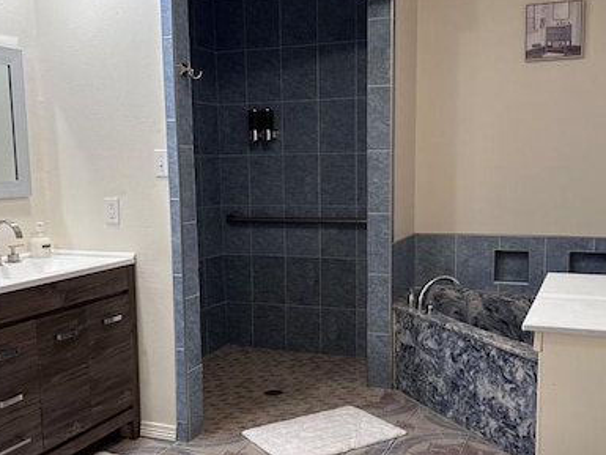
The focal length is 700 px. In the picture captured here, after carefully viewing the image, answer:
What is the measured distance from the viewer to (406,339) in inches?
139

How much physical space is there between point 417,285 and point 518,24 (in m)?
1.53

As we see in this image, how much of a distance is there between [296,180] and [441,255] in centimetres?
103

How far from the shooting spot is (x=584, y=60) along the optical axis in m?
3.71

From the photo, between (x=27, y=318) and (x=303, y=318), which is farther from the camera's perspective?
(x=303, y=318)

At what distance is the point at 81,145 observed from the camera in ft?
10.2

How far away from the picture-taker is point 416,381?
3.48m

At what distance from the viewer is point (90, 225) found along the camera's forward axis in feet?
10.3

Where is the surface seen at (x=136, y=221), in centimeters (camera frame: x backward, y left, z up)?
(-303, 72, 3)

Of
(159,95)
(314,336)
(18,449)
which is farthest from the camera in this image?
(314,336)

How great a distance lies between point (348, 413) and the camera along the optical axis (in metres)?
3.34

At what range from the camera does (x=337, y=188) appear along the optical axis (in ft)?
14.2

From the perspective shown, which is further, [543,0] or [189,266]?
[543,0]

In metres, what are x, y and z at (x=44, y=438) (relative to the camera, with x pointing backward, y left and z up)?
(-2.59, 0.97, -0.79)

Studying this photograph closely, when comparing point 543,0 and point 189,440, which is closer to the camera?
point 189,440

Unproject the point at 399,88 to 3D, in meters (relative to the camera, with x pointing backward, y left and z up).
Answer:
(-3.64, -0.50, 0.71)

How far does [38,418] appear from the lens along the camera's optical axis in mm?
2552

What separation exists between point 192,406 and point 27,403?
0.75 m

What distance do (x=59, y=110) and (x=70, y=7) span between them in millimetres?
445

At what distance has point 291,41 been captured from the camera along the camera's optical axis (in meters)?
4.33

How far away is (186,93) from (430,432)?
71.7 inches

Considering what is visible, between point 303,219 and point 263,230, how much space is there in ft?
0.99

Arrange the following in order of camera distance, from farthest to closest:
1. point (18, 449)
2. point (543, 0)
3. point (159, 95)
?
point (543, 0) > point (159, 95) > point (18, 449)
